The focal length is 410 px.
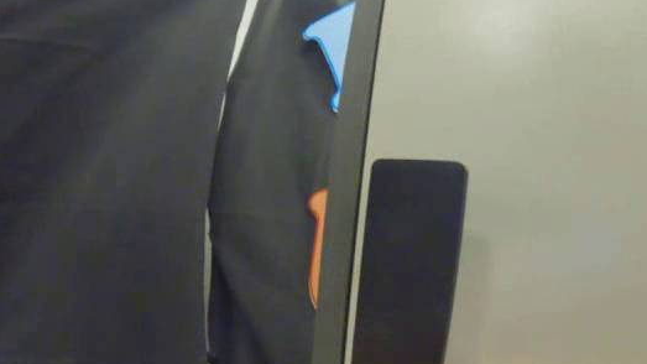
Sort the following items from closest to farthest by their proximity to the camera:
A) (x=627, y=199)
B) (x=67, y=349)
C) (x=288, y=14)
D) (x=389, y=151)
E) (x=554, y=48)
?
(x=627, y=199), (x=554, y=48), (x=389, y=151), (x=67, y=349), (x=288, y=14)

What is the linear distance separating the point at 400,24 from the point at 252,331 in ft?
2.68

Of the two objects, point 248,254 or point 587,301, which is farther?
point 248,254

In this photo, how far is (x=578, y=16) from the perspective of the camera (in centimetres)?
13.1

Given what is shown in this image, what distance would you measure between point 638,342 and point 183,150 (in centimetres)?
88.1

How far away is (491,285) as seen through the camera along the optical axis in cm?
13.1

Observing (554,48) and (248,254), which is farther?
(248,254)

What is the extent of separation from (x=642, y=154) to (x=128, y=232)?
2.622 feet

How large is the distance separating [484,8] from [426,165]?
0.11 m

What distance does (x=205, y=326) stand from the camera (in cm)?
84.6

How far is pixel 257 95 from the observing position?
3.236ft

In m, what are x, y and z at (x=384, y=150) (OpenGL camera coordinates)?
(0.026, 0.016, -0.176)

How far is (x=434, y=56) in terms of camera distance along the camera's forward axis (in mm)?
169

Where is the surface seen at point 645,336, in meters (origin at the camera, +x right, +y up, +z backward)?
(0.108, -0.052, -0.091)

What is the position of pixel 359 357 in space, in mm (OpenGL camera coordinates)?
(10, -61, -112)

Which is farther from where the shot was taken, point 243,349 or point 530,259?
point 243,349

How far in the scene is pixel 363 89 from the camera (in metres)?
0.19

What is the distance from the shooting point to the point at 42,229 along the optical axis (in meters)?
0.72

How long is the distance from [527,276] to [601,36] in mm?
117

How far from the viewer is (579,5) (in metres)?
0.13

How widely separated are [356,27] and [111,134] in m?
0.70

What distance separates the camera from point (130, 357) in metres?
0.67

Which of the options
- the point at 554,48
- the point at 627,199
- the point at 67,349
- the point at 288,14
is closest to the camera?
the point at 627,199
